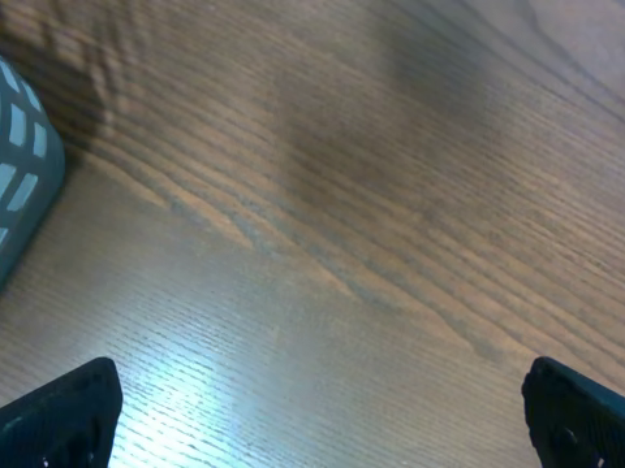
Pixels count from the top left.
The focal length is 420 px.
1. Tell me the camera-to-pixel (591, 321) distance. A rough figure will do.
287 millimeters
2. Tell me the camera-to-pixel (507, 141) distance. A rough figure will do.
293 millimeters
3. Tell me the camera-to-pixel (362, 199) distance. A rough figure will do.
283 millimeters
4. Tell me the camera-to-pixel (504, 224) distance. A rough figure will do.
288 millimeters
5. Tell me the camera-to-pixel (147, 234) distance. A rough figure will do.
271 millimeters
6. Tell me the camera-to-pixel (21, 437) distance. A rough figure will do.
64 millimeters
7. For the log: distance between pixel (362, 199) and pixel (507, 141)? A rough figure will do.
112 millimeters
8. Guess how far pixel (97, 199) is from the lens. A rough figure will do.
270 millimeters
